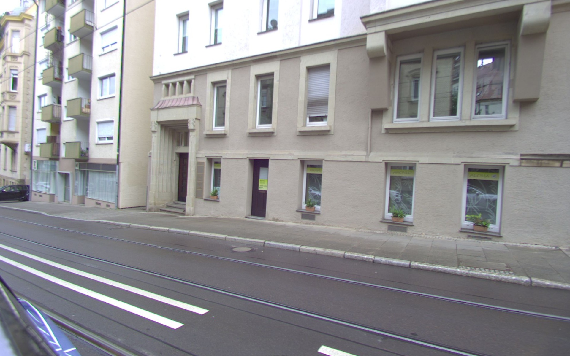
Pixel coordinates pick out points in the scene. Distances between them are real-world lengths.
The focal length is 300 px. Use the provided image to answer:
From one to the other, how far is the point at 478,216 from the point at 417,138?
251 centimetres

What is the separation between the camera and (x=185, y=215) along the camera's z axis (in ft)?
42.5

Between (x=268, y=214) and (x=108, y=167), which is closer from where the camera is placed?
(x=268, y=214)

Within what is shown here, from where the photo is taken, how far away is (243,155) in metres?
11.4

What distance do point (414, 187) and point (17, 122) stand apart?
1345 inches

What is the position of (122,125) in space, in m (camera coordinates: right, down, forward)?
(-8.77, -2.80, 16.39)

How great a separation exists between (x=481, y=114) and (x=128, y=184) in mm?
16717

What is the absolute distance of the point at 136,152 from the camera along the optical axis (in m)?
17.1

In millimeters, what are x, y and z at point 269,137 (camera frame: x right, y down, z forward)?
(-422, -1428, 10980)

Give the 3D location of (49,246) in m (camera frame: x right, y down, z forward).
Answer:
(-5.58, 1.64, 7.15)

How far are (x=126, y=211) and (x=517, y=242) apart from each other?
16.7 m

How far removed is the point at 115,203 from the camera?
16397 millimetres

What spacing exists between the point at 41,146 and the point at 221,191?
18.4 m

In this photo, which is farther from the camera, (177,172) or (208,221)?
(177,172)

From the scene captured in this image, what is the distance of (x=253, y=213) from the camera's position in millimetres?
11612

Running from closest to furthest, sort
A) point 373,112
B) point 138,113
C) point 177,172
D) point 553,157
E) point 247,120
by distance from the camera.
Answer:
point 553,157, point 373,112, point 247,120, point 177,172, point 138,113

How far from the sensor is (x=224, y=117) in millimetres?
14155

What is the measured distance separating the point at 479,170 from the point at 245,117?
7.92 meters

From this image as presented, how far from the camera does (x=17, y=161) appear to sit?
27.3 metres

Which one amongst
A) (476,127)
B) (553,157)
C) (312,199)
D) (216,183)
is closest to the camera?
(553,157)

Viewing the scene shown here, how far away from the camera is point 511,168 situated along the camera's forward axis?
7172mm

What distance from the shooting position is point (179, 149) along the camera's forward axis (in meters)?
14.4
